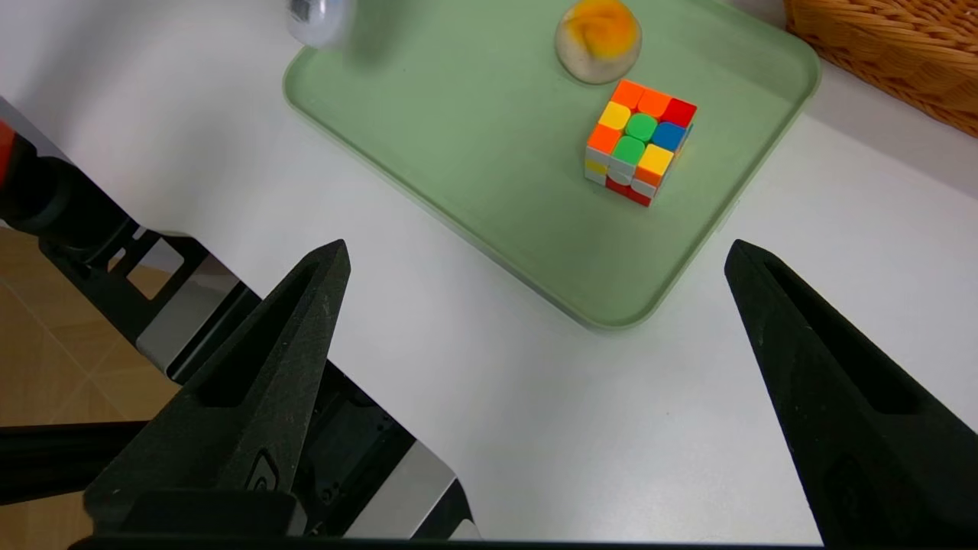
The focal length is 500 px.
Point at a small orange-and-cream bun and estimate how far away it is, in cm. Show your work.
Position in the image: (599, 31)
Opposite edges: (555, 42), (640, 42)
Size in the image = 640 − 555 = 85 px
Real size ≈ 6.4 cm
Distance = focal length × real size / size in the image = 500 × 6.4 / 85 = 37.6 cm
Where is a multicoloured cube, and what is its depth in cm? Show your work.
Position in the image: (643, 127)
Opposite edges: (611, 189), (661, 92)
Size in the image = √((661 − 611)² + (189 − 92)²) = 109 px
Real size ≈ 7.3 cm
Distance = focal length × real size / size in the image = 500 × 7.3 / 109 = 33.5 cm
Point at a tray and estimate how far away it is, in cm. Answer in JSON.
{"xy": [446, 94], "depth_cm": 42.3}
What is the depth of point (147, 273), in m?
0.58
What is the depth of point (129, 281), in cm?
57.5
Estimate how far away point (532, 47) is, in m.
0.42
